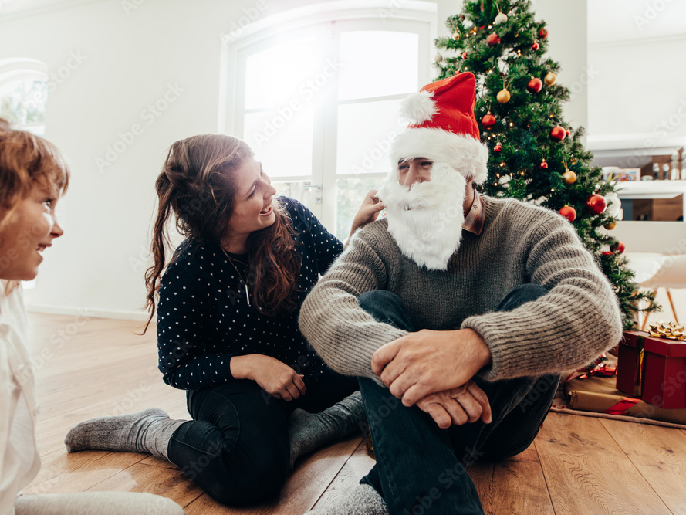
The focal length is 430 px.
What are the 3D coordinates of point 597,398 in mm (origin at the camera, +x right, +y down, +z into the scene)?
(876, 483, 1465)

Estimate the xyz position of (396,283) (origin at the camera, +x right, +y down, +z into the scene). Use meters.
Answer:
(0.13, 0.06, 1.01)

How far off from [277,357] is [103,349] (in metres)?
1.62

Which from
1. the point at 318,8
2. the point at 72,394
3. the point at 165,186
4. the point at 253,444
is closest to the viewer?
the point at 253,444

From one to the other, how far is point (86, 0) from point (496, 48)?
11.8 feet

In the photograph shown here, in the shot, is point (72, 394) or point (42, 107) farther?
point (42, 107)

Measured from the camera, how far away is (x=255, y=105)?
11.0ft

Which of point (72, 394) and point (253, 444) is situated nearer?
point (253, 444)

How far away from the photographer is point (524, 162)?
1.67 metres

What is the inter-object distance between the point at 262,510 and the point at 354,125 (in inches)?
105

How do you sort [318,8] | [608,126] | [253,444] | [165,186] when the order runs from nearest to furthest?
[253,444], [165,186], [318,8], [608,126]

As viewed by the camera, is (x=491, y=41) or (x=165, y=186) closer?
(x=165, y=186)

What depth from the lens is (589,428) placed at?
1.33 meters

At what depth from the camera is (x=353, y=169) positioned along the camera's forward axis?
9.99ft

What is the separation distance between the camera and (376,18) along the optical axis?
302cm

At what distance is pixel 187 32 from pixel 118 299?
2.19 meters

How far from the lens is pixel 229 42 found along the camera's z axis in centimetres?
329

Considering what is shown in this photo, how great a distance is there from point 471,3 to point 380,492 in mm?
1918

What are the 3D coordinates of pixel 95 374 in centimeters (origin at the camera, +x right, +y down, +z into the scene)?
(-104, 49, 178)

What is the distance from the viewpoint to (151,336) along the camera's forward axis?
271cm

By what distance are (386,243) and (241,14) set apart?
2911mm

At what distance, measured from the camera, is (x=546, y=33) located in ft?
5.96

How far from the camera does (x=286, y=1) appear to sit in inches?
121
